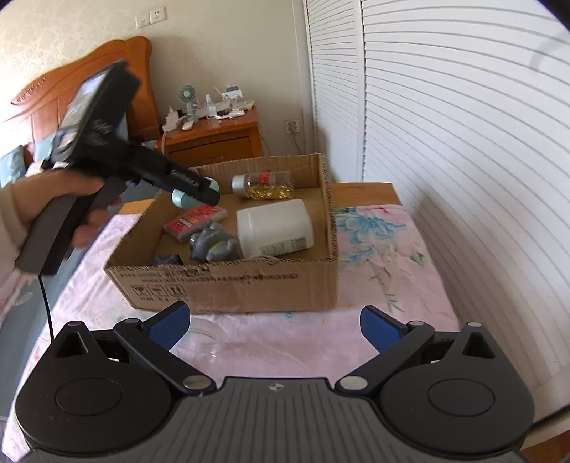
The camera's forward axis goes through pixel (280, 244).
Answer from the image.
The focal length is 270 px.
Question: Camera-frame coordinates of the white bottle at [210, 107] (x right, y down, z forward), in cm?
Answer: (-33.0, -69.0, 118.4)

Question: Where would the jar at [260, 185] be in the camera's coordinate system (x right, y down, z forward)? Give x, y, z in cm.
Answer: (-2.5, -9.2, 41.2)

